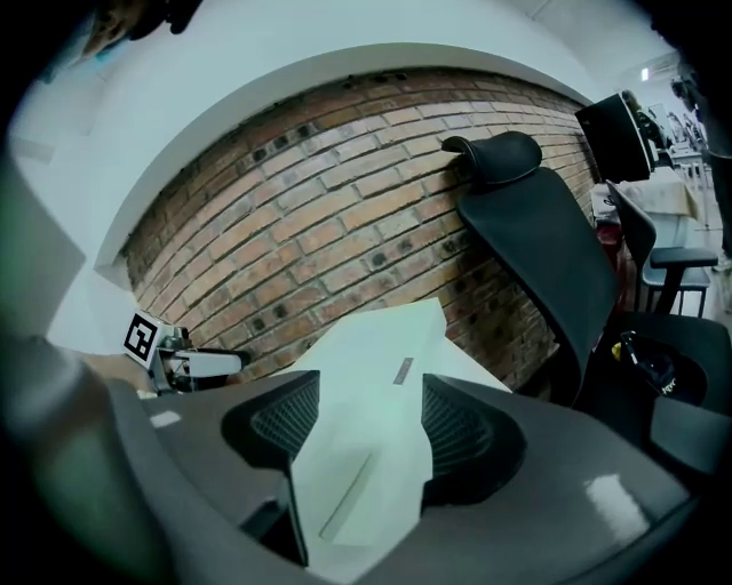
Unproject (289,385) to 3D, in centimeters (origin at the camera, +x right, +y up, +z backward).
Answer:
(-3.5, -4.2, -6.6)

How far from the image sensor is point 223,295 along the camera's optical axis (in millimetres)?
398

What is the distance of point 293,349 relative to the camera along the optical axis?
441 mm

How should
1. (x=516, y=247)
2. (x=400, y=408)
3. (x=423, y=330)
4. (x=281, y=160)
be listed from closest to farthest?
(x=400, y=408) < (x=423, y=330) < (x=516, y=247) < (x=281, y=160)

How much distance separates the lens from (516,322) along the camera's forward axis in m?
0.51

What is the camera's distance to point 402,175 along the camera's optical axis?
401 mm

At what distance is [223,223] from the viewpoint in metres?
0.37

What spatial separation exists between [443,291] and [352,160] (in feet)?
1.40

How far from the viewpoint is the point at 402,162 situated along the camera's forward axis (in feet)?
1.30

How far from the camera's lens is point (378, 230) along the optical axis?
1.377 feet

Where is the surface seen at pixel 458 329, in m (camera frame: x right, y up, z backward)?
(0.269, -0.122, -0.487)

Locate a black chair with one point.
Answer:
[538, 251]

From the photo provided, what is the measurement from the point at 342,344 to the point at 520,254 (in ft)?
1.16

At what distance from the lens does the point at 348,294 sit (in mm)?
435

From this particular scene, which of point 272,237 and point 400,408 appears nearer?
point 400,408

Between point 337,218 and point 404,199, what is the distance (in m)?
0.18

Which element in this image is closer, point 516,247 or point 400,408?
point 400,408

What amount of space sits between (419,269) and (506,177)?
31.6 cm
